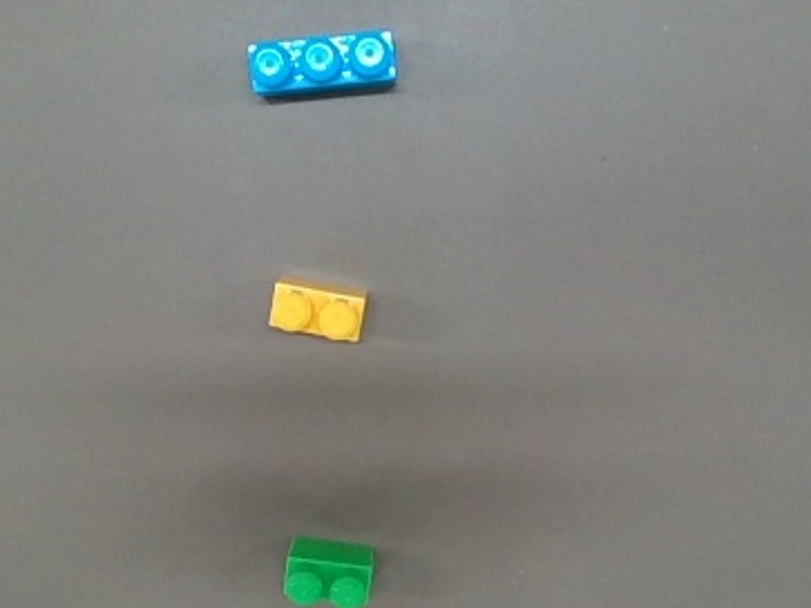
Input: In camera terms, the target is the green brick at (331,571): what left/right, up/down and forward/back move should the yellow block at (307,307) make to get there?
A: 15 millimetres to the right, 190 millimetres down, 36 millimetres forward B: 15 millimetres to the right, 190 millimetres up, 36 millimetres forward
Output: A: 15 millimetres to the right, 190 millimetres down, 36 millimetres forward
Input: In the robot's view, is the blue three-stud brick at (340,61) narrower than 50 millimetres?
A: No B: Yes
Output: B: Yes
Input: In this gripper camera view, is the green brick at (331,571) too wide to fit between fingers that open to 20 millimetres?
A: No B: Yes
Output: B: Yes
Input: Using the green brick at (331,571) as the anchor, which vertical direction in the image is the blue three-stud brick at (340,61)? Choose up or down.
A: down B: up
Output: B: up
